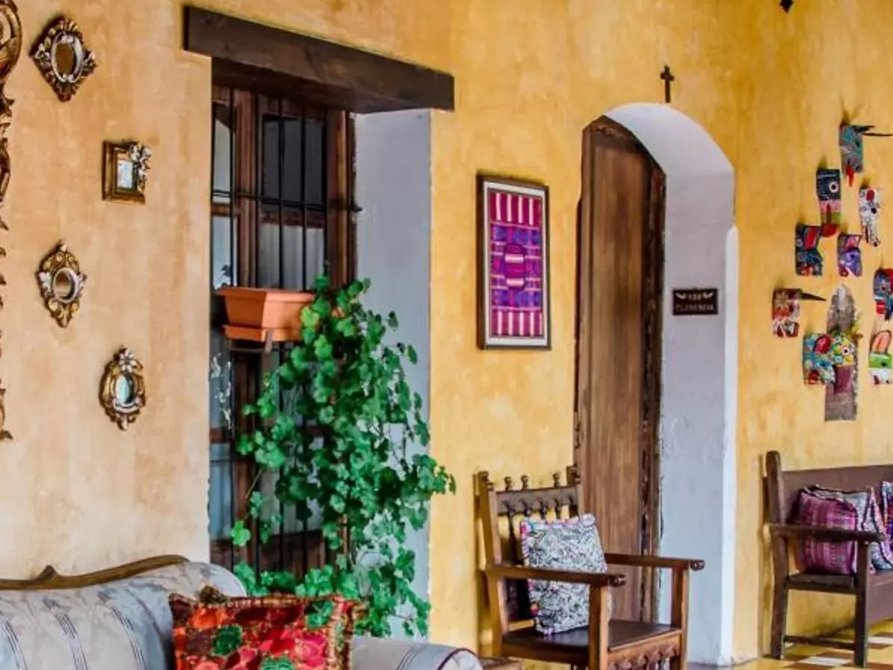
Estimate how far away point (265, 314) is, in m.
5.641
